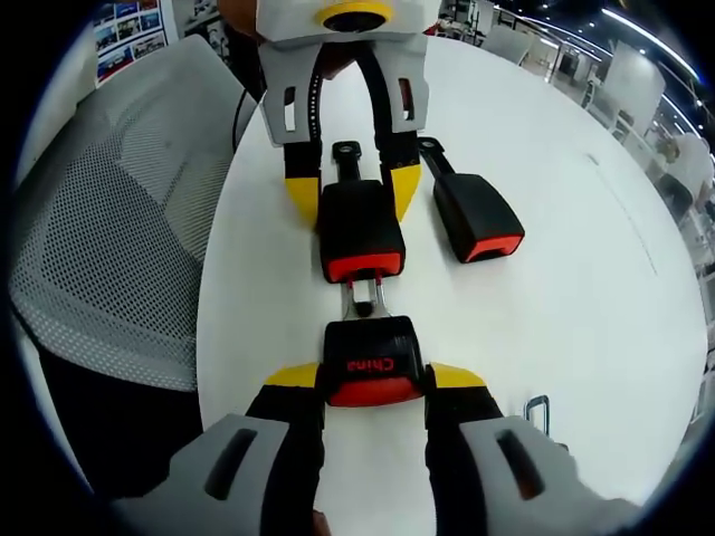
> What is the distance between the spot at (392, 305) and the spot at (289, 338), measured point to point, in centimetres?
~6.8 centimetres
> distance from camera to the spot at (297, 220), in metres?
~0.183 metres
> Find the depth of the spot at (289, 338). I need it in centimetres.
~13.6 centimetres
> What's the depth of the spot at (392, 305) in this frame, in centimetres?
~14.9 centimetres
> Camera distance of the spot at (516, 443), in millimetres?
~43 millimetres
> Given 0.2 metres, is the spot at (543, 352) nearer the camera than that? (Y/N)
Y
